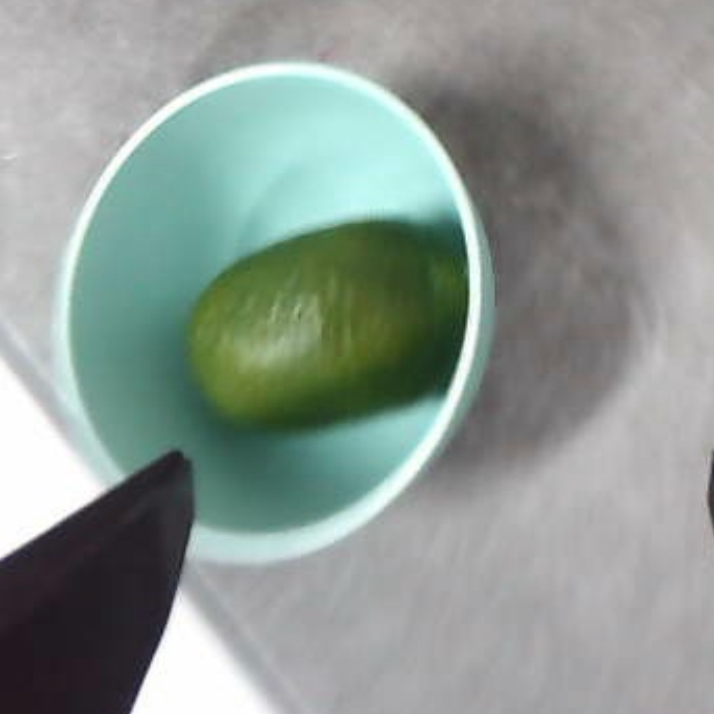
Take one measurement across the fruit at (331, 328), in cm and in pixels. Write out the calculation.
Real span ≈ 4.9 cm
Edge pixels: (311, 232), (350, 418)
Span in pixels = √((350 − 311)² + (418 − 232)²) = 190 px
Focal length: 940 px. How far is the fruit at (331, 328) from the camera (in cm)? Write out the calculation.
Distance from the camera = focal length × real span ÷ span in pixels = 940 × 4.9 ÷ 190 = 24.2 cm
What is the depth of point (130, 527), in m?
0.102
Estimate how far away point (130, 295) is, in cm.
26.6
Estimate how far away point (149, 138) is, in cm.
25.3
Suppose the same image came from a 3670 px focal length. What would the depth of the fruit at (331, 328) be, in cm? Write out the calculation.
Distance from the camera = focal length × real span ÷ span in pixels = 3670 × 4.9 ÷ 190 = 94.6 cm
